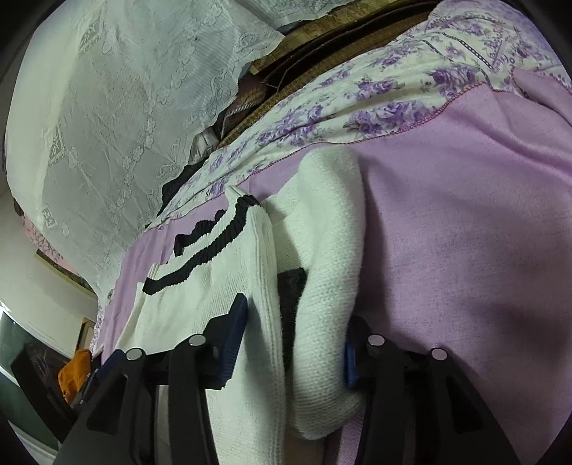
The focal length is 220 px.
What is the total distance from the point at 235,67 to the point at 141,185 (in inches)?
19.41

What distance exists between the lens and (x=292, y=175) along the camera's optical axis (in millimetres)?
186

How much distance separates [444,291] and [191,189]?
413 mm

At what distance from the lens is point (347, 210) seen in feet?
0.339

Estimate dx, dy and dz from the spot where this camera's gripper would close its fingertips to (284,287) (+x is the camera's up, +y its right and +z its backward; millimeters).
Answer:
(12, -3, 13)

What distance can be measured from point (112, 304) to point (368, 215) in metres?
0.884

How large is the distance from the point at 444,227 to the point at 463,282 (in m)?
0.029

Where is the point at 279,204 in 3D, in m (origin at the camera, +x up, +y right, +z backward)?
(0.030, -0.007, -0.170)

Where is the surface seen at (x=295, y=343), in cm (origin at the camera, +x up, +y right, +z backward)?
(-4.1, 0.3, -8.4)

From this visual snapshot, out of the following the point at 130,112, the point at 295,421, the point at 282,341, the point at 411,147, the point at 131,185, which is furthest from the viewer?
the point at 131,185

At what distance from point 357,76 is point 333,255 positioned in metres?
0.207

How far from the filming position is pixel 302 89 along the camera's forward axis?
0.271m

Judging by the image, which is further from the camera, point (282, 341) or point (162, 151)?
point (162, 151)

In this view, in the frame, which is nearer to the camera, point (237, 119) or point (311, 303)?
point (311, 303)

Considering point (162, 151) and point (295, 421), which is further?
point (162, 151)

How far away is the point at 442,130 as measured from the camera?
0.109 metres

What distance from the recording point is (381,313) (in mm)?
90

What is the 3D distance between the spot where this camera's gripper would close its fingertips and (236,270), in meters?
0.044

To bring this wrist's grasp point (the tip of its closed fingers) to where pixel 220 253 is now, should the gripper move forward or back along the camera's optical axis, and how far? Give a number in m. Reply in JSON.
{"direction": "forward", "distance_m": 0.056}

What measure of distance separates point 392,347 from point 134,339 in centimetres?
34.6

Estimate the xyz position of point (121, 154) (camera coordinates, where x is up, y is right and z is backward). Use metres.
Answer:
(0.277, -0.525, -0.503)

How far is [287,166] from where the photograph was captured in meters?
0.200

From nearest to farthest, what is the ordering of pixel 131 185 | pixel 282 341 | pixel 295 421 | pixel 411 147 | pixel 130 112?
pixel 295 421 → pixel 282 341 → pixel 411 147 → pixel 130 112 → pixel 131 185

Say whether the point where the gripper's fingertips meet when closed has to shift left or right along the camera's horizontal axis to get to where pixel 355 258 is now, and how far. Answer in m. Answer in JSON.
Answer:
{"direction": "right", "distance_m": 0.028}

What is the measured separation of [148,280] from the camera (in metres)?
0.311

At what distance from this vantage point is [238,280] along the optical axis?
138 millimetres

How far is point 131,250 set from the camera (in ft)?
2.054
